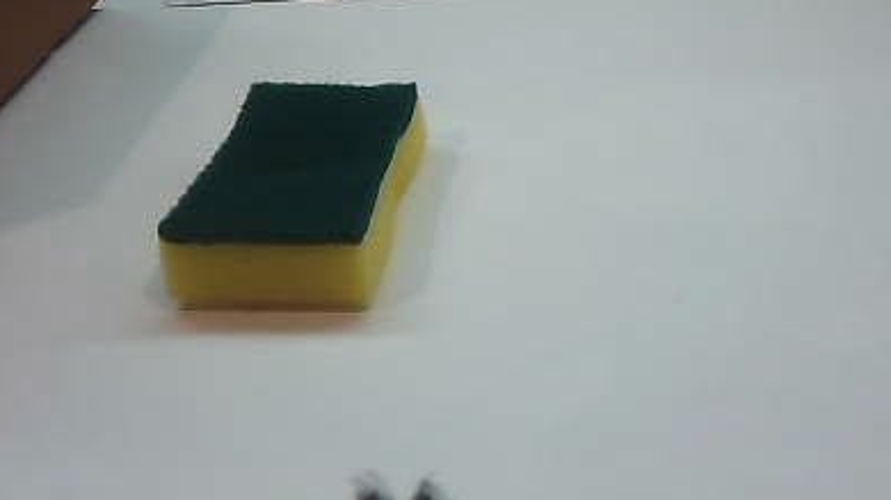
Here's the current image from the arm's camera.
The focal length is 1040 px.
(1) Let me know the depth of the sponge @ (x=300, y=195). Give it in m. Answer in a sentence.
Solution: The z-distance from the camera to the sponge @ (x=300, y=195) is 0.357 metres.
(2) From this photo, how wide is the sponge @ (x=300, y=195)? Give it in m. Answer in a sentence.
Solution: The true width of the sponge @ (x=300, y=195) is 0.079 metres.
